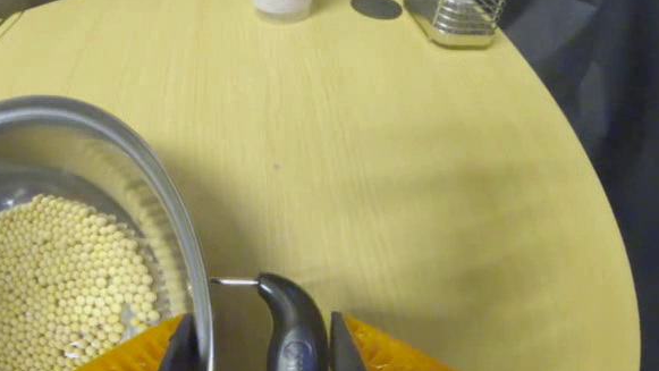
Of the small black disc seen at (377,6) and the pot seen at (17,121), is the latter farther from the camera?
no
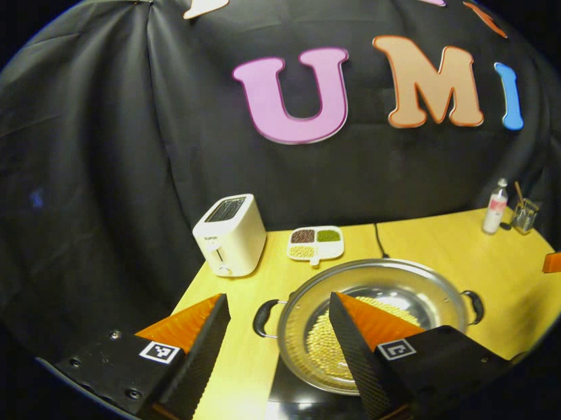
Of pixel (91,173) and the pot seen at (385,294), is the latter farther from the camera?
no
